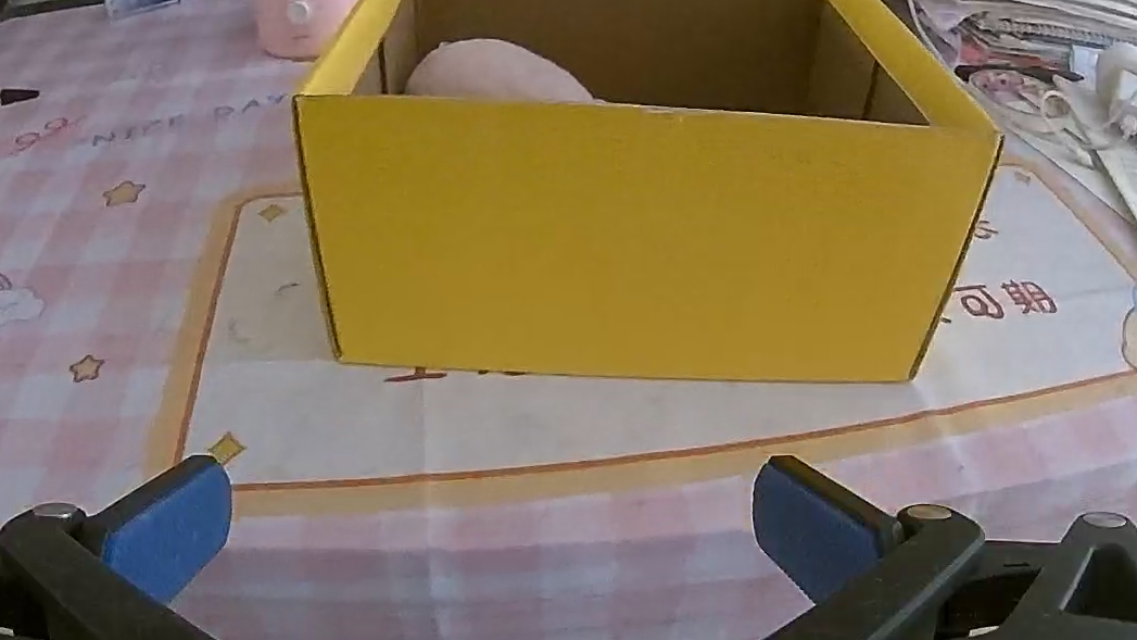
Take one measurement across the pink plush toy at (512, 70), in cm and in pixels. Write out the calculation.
Physical size ~ 7.4 cm
Edges: (416, 68), (568, 72)
Size in the image = sqrt((568 - 416)**2 + (72 - 68)**2) = 152 px
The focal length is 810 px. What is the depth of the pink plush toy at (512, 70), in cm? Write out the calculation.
Depth = focal length * physical size / size in the image = 810 * 7.4 / 152 = 39.4 cm
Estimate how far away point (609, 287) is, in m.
0.280
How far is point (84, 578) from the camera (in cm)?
7.1
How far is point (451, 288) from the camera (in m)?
0.287
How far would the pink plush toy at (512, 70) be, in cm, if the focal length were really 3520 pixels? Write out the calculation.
Depth = focal length * physical size / size in the image = 3520 * 7.4 / 152 = 171.4 cm
